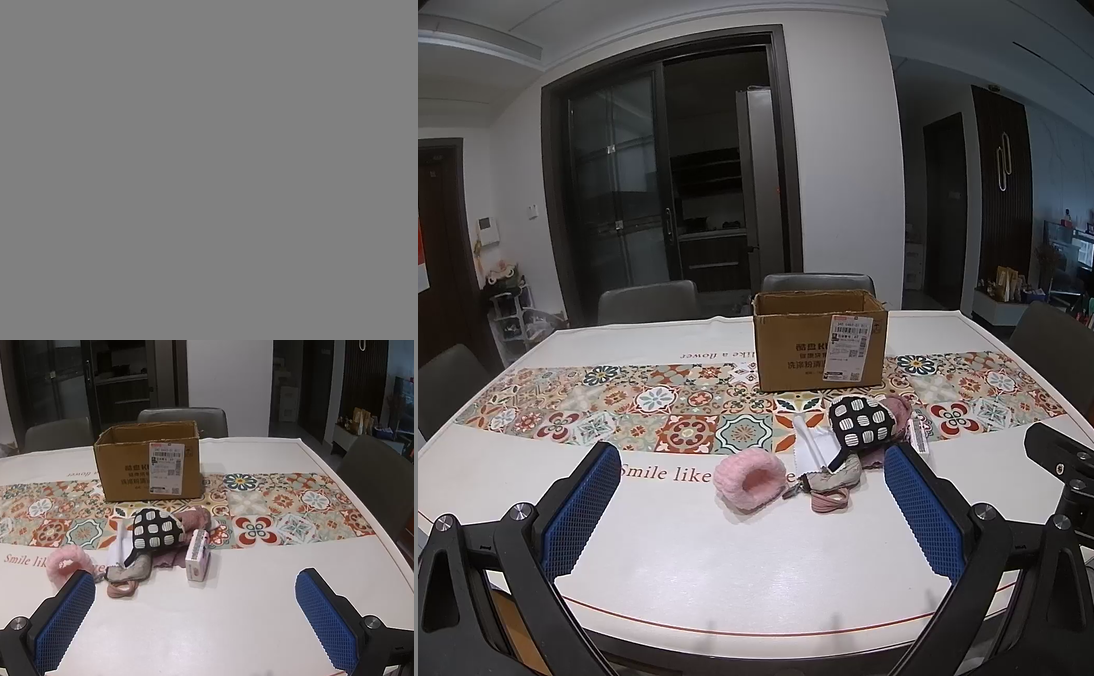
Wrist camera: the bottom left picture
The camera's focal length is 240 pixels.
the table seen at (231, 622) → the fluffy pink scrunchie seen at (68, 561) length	28 centimetres
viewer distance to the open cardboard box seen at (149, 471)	52 centimetres
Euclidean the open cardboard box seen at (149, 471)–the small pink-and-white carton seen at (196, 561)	26 centimetres
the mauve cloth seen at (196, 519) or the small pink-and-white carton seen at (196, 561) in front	The small pink-and-white carton
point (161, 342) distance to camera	146 centimetres
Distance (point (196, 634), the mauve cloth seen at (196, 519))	22 centimetres
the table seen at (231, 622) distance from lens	33 centimetres
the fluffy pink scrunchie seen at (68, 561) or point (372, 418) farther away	Point (372, 418)
